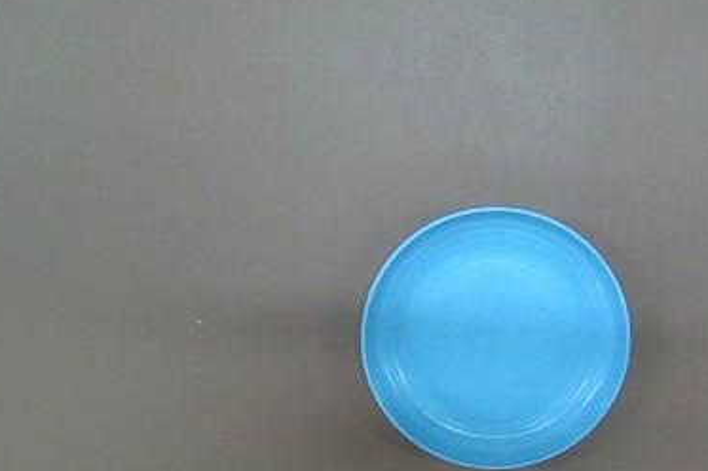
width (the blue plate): 0.196 m
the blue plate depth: 0.552 m
